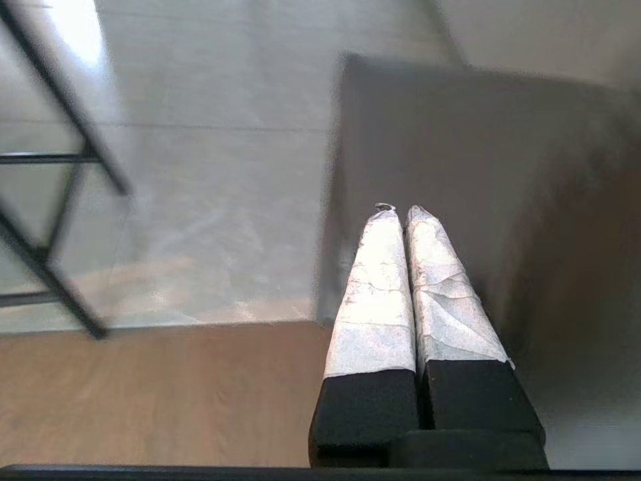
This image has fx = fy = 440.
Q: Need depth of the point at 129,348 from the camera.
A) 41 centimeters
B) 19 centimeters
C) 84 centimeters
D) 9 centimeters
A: C) 84 centimeters
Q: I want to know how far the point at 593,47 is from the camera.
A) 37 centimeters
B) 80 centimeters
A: B) 80 centimeters
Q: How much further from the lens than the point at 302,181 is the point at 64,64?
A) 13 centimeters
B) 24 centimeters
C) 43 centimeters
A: B) 24 centimeters
